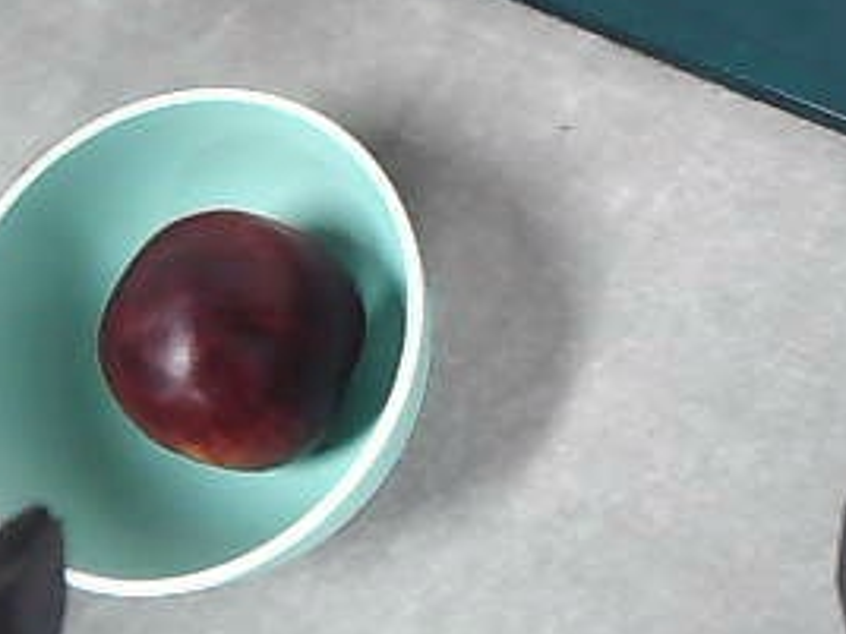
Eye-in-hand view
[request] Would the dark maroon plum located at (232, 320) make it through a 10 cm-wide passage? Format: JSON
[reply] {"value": true}
